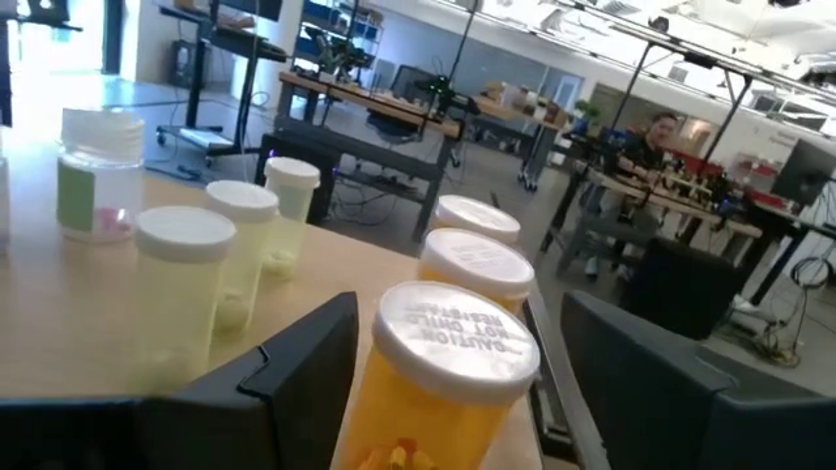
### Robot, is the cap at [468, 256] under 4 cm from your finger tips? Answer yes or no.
No

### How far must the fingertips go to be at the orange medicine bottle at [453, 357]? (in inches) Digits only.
0.7

